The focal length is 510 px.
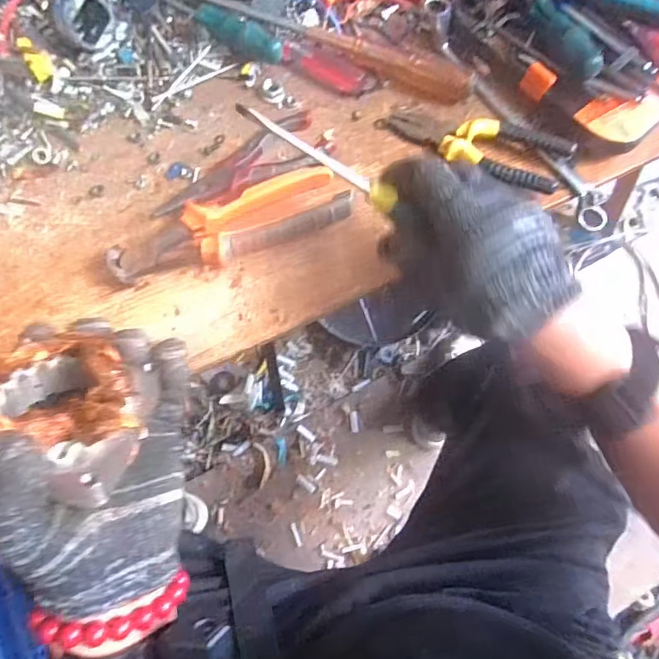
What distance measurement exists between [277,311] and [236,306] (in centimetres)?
3.3

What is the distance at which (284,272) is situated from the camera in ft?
1.35

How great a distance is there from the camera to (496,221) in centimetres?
29.1

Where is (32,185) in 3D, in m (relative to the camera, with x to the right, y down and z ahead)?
(-0.250, -0.121, 0.428)

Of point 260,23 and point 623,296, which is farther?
point 623,296

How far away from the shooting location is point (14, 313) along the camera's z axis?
15.57 inches

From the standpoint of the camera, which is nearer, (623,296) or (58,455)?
(58,455)

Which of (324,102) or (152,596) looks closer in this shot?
(152,596)

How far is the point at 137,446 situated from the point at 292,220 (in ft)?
0.69

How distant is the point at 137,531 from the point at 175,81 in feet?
1.26

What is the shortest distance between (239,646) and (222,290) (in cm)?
30.5

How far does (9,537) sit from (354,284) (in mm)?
275

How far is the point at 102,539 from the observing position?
258 mm

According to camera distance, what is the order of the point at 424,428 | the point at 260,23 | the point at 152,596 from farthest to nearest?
the point at 424,428 → the point at 260,23 → the point at 152,596

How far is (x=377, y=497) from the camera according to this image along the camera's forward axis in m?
1.02

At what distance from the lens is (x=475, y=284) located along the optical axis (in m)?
0.29

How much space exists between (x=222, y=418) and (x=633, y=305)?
993 millimetres

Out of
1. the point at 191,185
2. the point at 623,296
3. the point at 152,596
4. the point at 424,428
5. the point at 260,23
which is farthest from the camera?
the point at 623,296

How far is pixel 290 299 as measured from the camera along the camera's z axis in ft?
1.34

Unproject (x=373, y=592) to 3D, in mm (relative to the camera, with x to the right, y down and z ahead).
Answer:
(39, 231, 446)

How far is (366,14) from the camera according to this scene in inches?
19.50

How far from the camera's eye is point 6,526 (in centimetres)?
22.6

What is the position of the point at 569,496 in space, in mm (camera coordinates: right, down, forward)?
(236, 164, 494)
